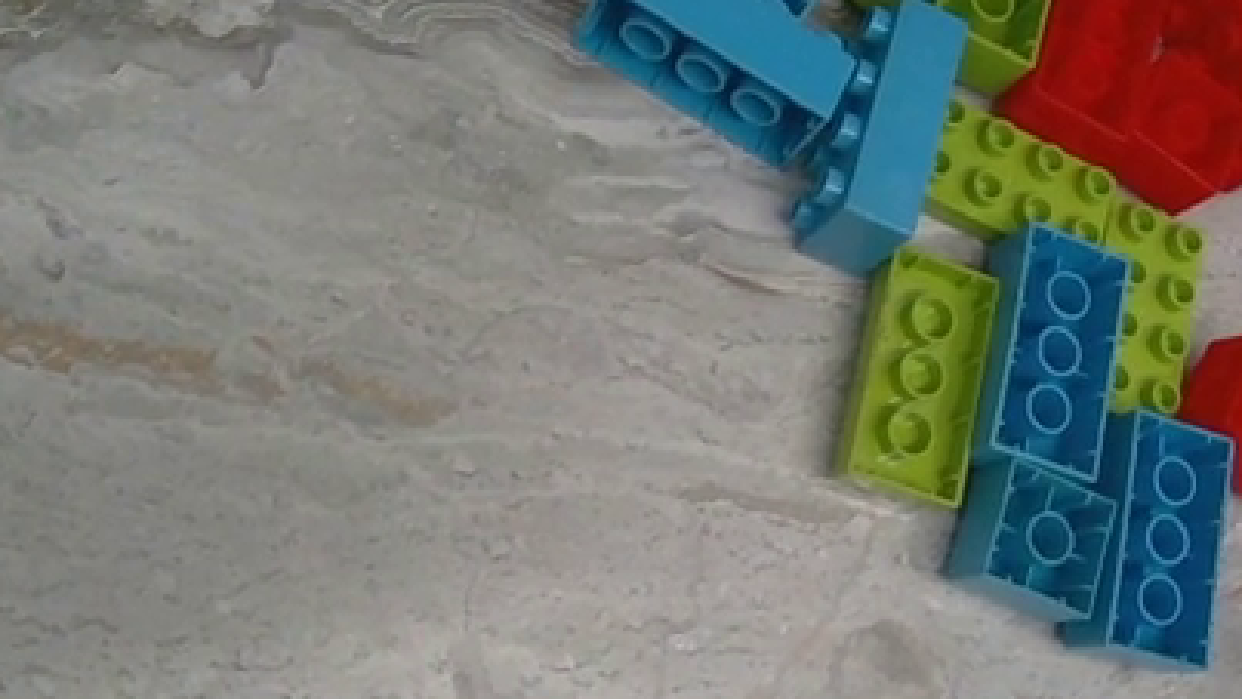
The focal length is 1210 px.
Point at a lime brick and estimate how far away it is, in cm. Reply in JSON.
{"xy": [929, 327], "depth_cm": 31.8}
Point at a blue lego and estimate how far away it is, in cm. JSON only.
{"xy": [861, 210], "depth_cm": 29.2}
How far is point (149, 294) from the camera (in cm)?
26.9
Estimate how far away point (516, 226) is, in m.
0.297
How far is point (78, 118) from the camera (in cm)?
27.0
